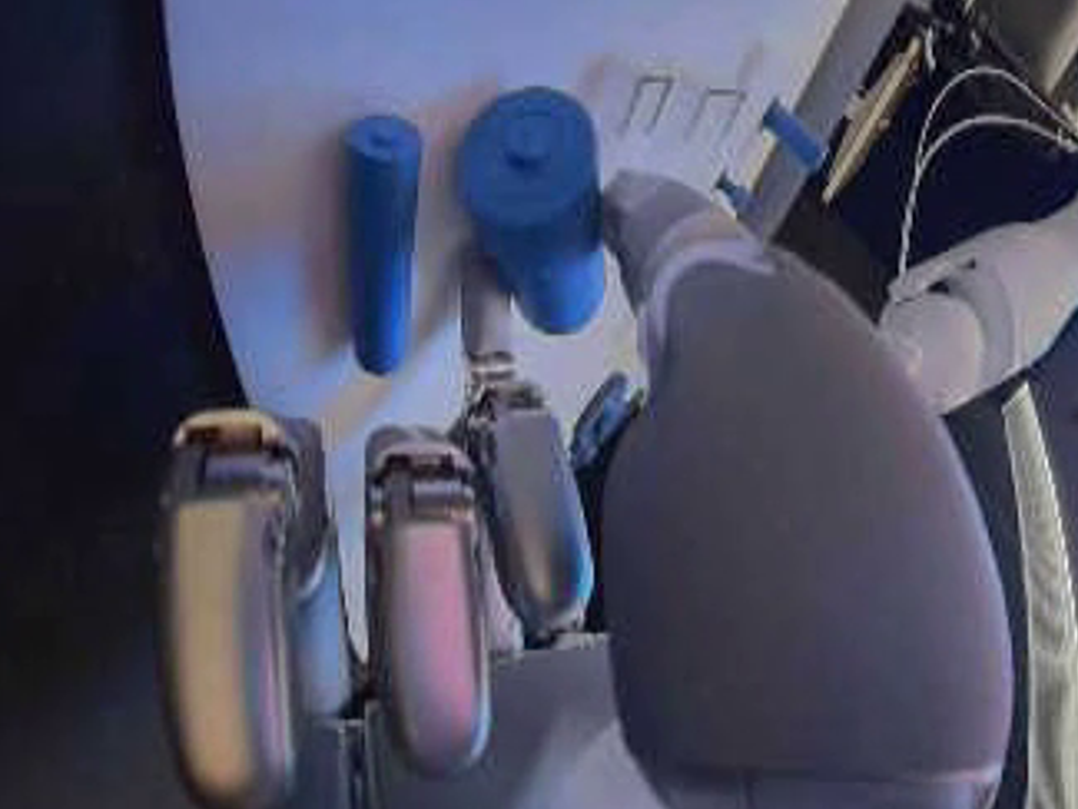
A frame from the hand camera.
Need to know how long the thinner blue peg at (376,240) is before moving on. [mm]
50 mm
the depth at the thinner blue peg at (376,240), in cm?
8.2 cm
